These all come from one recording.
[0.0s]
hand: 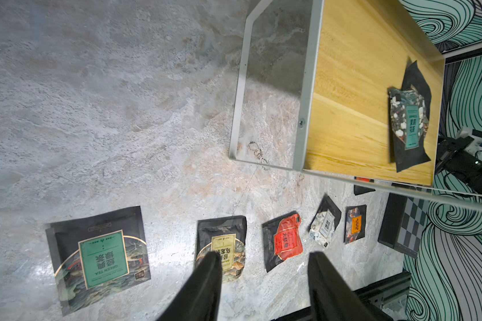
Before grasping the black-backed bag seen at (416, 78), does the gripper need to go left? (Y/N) N
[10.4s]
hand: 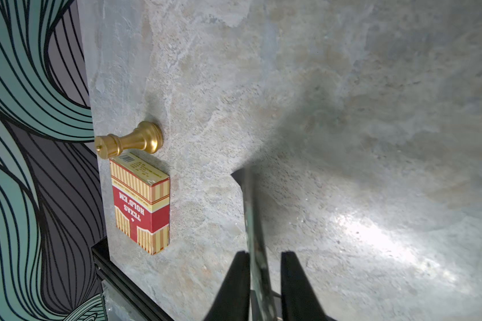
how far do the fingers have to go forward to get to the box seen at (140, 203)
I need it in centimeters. about 9.1cm
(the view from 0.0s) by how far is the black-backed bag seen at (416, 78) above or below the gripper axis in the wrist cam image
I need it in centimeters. up by 5.6cm
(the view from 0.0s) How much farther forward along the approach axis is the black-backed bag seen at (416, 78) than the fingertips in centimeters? about 20.0cm
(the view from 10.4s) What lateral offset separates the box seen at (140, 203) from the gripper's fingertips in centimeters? left by 12.7cm
